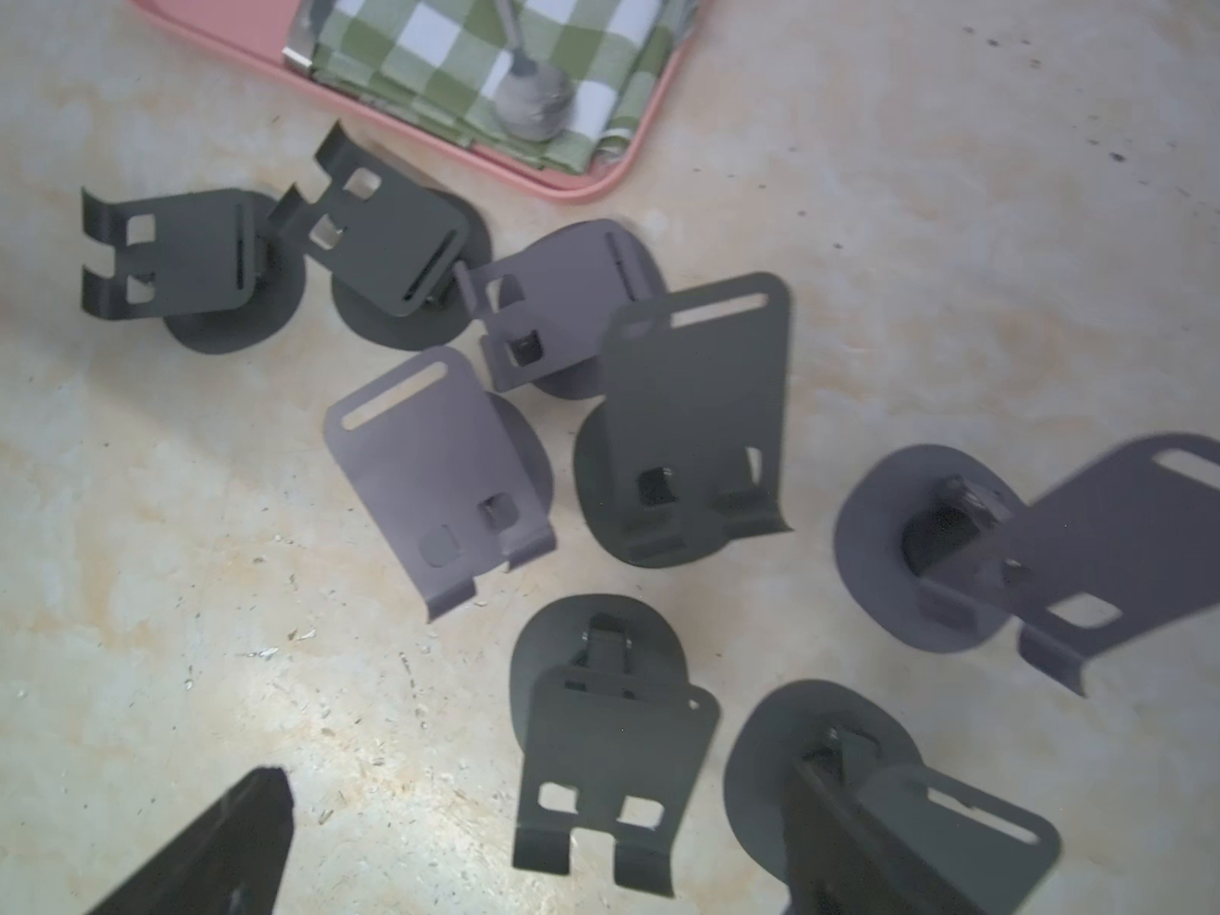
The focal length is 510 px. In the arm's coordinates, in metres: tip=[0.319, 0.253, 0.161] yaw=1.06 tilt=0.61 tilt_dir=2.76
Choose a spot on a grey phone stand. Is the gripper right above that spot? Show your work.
Grey phone stand: pixel (615, 722)
Spot straight below the gripper: (556, 695)
Error right in the picture ≈ 0.018 m
Error up in the picture ≈ -0.008 m
Picture right, in the arm's axes = (cos(yaw), sin(yaw)) = (cos(1.06), sin(1.06)) = (0.489, 0.872)
Picture up, in the arm's axes = (-sin(yaw), cos(yaw)) = (-0.872, 0.489)
Move = error right * picture right + error up * picture up = 0.018 * (0.489, 0.872) + (-0.008) * (-0.872, 0.489) = (0.016, 0.012) m
New position = tip + move = (0.319, 0.253) + (0.016, 0.012) = (0.335, 0.265) m
Length of the move = sqrt(0.016^2 + 0.012^2) = 0.02000 m
Lined up (within 0.02 m)? 0.02000 >= 0.02, so no
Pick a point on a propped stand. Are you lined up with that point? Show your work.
Propped stand: pixel (676, 455)
Spot straight below the gripper: (556, 695)
Error right in the picture ≈ 0.040 m
Error up in the picture ≈ 0.072 m
Picture right, in the arm's axes = (cos(yaw), sin(yaw)) = (cos(1.06), sin(1.06)) = (0.489, 0.872)
Picture up, in the arm's axes = (-sin(yaw), cos(yaw)) = (-0.872, 0.489)
Move = error right * picture right + error up * picture up = 0.040 * (0.489, 0.872) + 0.072 * (-0.872, 0.489) = (-0.043, 0.070) m
New position = tip + move = (0.319, 0.253) + (-0.043, 0.070) = (0.276, 0.323) m
Length of the move = sqrt((-0.043)^2 + 0.070^2) = 0.082 m
Lined up (within 0.02 m)? 0.082 >= 0.02, so no
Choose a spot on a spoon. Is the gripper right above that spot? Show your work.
Spoon: pixel (534, 93)
Spot straight below the gripper: (556, 695)
Error right in the picture ≈ -0.015 m
Error up in the picture ≈ 0.246 m
Picture right, in the arm's axes = (cos(yaw), sin(yaw)) = (cos(1.06), sin(1.06)) = (0.489, 0.872)
Picture up, in the arm's axes = (-sin(yaw), cos(yaw)) = (-0.872, 0.489)
Move = error right * picture right + error up * picture up = -0.015 * (0.489, 0.872) + 0.246 * (-0.872, 0.489) = (-0.222, 0.107) m
New position = tip + move = (0.319, 0.253) + (-0.222, 0.107) = (0.097, 0.360) m
Length of the move = sqrt((-0.222)^2 + 0.107^2) = 0.246 m
Lined up (within 0.02 m)? 0.246 >= 0.02, so no
